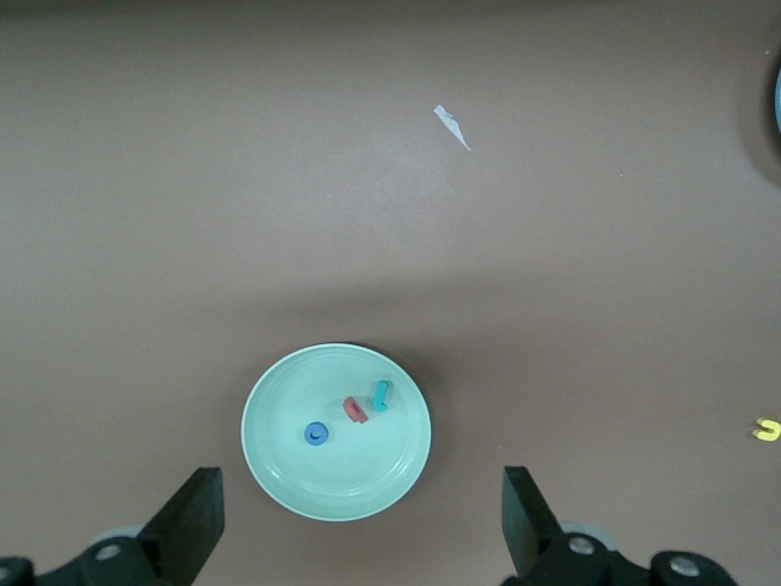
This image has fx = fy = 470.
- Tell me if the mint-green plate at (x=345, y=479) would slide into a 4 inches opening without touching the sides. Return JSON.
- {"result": false}
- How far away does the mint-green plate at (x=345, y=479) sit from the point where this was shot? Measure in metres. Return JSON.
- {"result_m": 0.521}
